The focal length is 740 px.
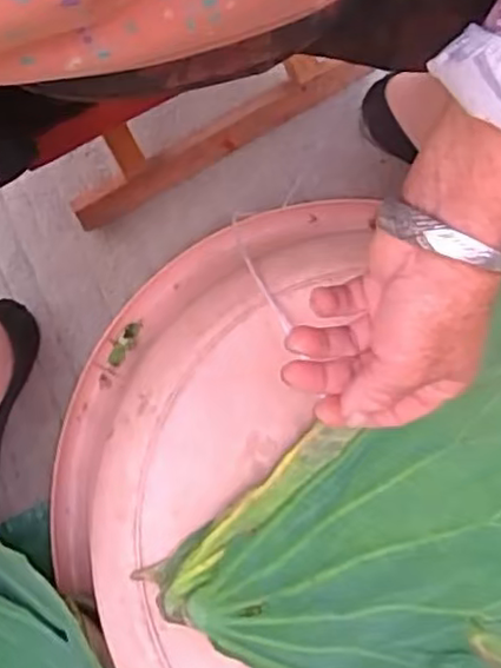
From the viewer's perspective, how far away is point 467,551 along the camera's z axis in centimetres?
45.8

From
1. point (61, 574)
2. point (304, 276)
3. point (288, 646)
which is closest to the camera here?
point (288, 646)

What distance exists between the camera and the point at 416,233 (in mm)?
310

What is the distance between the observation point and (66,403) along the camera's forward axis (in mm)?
644

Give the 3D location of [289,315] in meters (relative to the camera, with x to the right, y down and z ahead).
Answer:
(0.024, -0.014, 0.471)

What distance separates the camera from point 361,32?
0.413 metres

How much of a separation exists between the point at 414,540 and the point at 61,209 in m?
0.404

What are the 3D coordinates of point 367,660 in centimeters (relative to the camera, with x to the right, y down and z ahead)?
(6.4, 17.5, 44.3)

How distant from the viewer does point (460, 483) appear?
457 mm

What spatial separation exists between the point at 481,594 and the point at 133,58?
355 millimetres

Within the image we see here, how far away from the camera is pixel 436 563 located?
45.5 centimetres

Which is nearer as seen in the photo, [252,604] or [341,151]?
[252,604]

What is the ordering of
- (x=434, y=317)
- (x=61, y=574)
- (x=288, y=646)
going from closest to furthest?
(x=434, y=317)
(x=288, y=646)
(x=61, y=574)

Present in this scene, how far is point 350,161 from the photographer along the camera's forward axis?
668mm

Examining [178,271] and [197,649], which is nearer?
[197,649]

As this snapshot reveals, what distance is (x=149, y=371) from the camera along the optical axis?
47.7 centimetres

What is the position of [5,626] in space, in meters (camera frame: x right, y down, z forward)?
(-0.176, 0.204, 0.567)

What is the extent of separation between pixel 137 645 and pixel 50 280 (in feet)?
1.035

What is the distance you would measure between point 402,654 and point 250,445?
0.139 metres

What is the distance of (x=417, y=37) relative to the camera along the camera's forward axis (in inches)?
16.01

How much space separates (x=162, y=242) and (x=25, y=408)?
0.184 m
